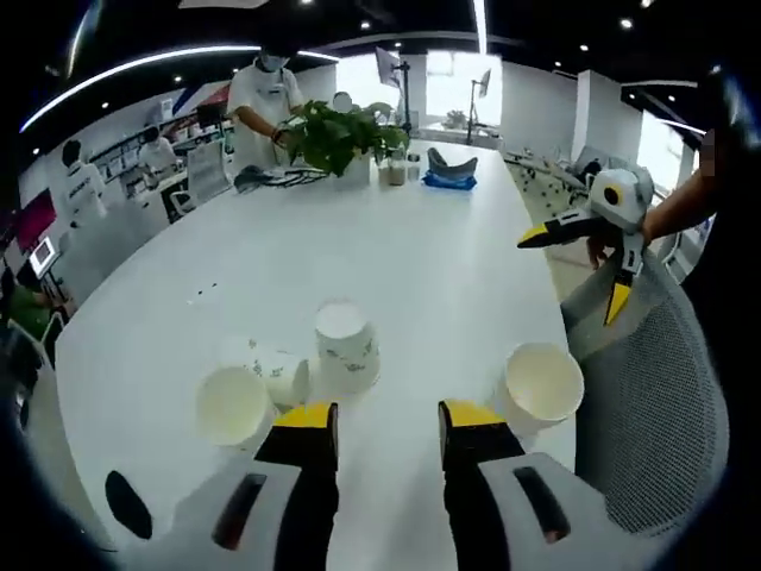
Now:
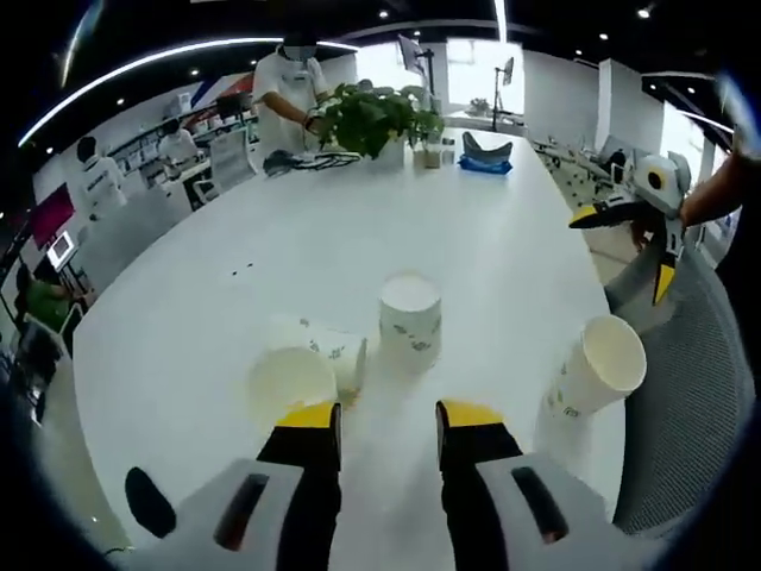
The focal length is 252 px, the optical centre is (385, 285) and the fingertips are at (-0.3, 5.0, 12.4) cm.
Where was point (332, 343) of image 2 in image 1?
[273, 363]
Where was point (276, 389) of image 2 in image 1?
[221, 407]
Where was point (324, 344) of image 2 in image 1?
[266, 364]
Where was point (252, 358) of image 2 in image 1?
[205, 376]
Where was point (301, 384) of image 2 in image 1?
[242, 403]
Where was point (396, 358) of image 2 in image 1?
[332, 378]
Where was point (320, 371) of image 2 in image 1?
[256, 391]
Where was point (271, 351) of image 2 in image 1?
[221, 370]
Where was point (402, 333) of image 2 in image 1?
[334, 356]
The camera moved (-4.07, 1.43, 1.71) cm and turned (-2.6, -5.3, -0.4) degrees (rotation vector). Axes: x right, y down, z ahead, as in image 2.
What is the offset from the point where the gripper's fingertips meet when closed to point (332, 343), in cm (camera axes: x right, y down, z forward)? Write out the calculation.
Match in image 1: (273, 363)
Lens distortion: too large to triangulate
Depth ~ 21.0 cm
Right of the camera ~ -4.6 cm
Down from the camera ~ 5.0 cm
Offset = (right, down, depth) - fingertips = (-4.6, 5.0, 21.0) - (-0.3, 5.0, 12.4) = (-4.3, 0.0, 8.6) cm
Between the fingers? no
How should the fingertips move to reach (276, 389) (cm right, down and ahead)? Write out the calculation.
Match in image 1: (221, 407)
Lens distortion: too large to triangulate
Depth ~ 15.6 cm
Right of the camera ~ -7.7 cm
Down from the camera ~ 7.4 cm
Offset = (right, down, depth) - fingertips = (-7.7, 7.4, 15.6) - (-0.3, 5.0, 12.4) = (-7.4, 2.4, 3.2) cm
Between the fingers? no
